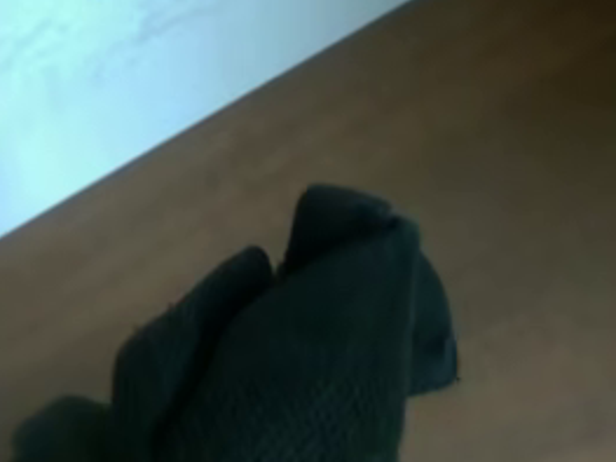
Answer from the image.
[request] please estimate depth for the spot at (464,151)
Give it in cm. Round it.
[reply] 68
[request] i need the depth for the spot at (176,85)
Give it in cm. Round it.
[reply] 69
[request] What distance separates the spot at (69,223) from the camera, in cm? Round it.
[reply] 71
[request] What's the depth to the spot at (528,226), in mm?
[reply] 638
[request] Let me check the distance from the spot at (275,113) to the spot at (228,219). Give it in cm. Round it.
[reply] 12
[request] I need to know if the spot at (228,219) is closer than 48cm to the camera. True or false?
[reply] false
